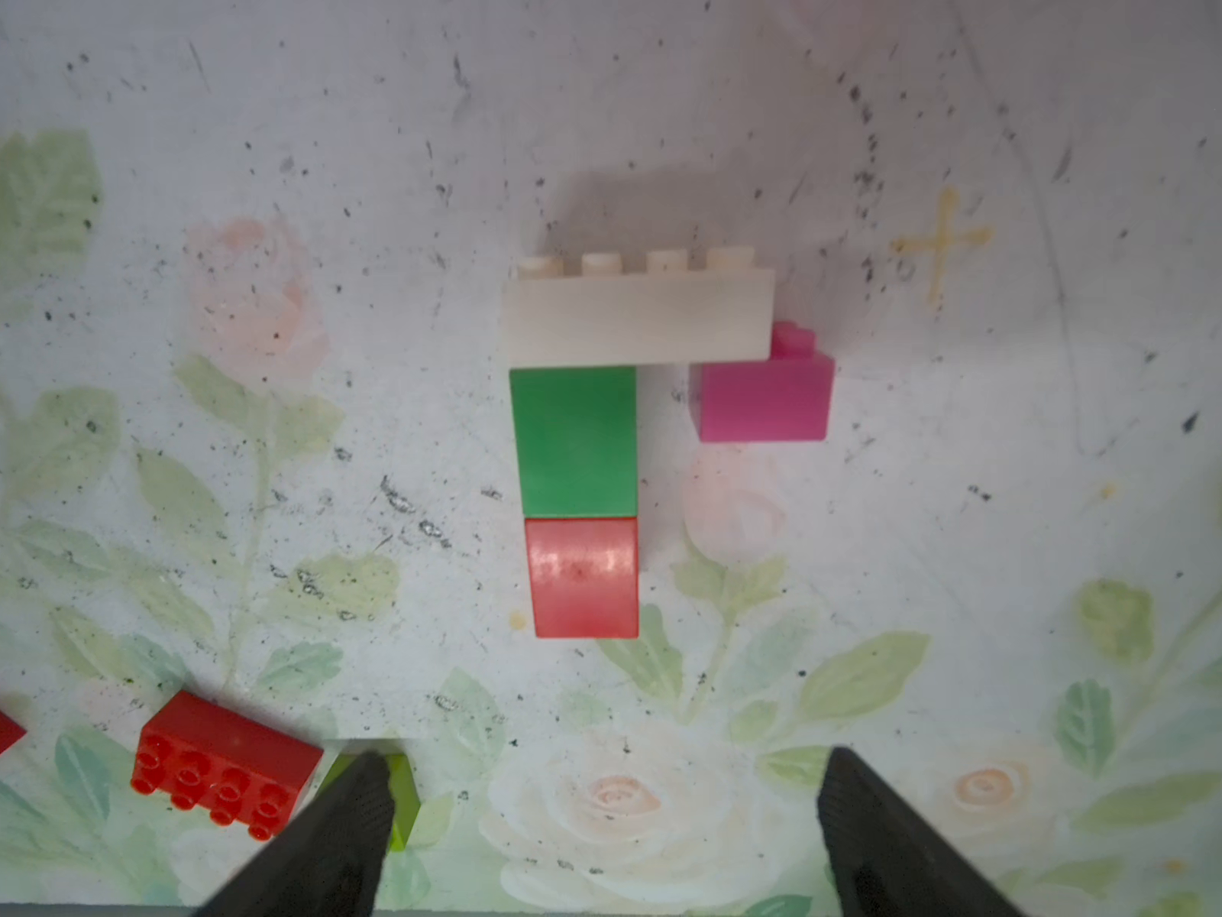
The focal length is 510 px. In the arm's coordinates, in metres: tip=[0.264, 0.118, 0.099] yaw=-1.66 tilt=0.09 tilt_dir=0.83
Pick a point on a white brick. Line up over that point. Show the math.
White brick: pixel (638, 317)
Where the gripper would land: (622, 579)
Gap right in the image ≈ 0.003 m
Gap up in the image ≈ 0.069 m
Image right, in the arm's axes = (cos(yaw), sin(yaw)) = (cos(-1.66), sin(-1.66)) = (-0.089, -0.996)
Image up, in the arm's axes = (-sin(yaw), cos(yaw)) = (0.996, -0.089)
Move = gap right × image right + gap up × image up = 0.003 × (-0.089, -0.996) + 0.069 × (0.996, -0.089) = (0.068, -0.009) m
New position = tip + move = (0.264, 0.118) + (0.068, -0.009) = (0.332, 0.109) m
Distance to move = √(0.068² + (-0.009)²) = 0.069 m
Lined up already (within 0.02 m)? 0.069 ≥ 0.02, so no
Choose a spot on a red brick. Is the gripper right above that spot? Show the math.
Red brick: pixel (583, 575)
Where the gripper would land: (622, 579)
Gap right in the image ≈ -0.011 m
Gap up in the image ≈ 0.001 m
Image right, in the arm's axes = (cos(yaw), sin(yaw)) = (cos(-1.66), sin(-1.66)) = (-0.089, -0.996)
Image up, in the arm's axes = (-sin(yaw), cos(yaw)) = (0.996, -0.089)
Move = gap right × image right + gap up × image up = -0.011 × (-0.089, -0.996) + 0.001 × (0.996, -0.089) = (0.002, 0.011) m
New position = tip + move = (0.264, 0.118) + (0.002, 0.011) = (0.266, 0.129) m
Distance to move = √(0.002² + 0.011²) = 0.011 m
Lined up (within 0.02 m)? 0.011 < 0.02, so yes
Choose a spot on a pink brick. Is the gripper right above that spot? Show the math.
Pink brick: pixel (765, 396)
Where the gripper would land: (622, 579)
Gap right in the image ≈ 0.035 m
Gap up in the image ≈ 0.051 m
Image right, in the arm's axes = (cos(yaw), sin(yaw)) = (cos(-1.66), sin(-1.66)) = (-0.089, -0.996)
Image up, in the arm's axes = (-sin(yaw), cos(yaw)) = (0.996, -0.089)
Move = gap right × image right + gap up × image up = 0.035 × (-0.089, -0.996) + 0.051 × (0.996, -0.089) = (0.048, -0.039) m
New position = tip + move = (0.264, 0.118) + (0.048, -0.039) = (0.312, 0.079) m
Distance to move = √(0.048² + (-0.039)²) = 0.062 m
Lined up (within 0.02 m)? 0.062 ≥ 0.02, so no
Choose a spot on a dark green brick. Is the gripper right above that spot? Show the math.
Dark green brick: pixel (573, 441)
Where the gripper would land: (622, 579)
Gap right in the image ≈ -0.014 m
Gap up in the image ≈ 0.039 m
Image right, in the arm's axes = (cos(yaw), sin(yaw)) = (cos(-1.66), sin(-1.66)) = (-0.089, -0.996)
Image up, in the arm's axes = (-sin(yaw), cos(yaw)) = (0.996, -0.089)
Move = gap right × image right + gap up × image up = -0.014 × (-0.089, -0.996) + 0.039 × (0.996, -0.089) = (0.040, 0.010) m
New position = tip + move = (0.264, 0.118) + (0.040, 0.010) = (0.304, 0.128) m
Distance to move = √(0.040² + 0.010²) = 0.041 m
Lined up (within 0.02 m)? 0.041 ≥ 0.02, so no
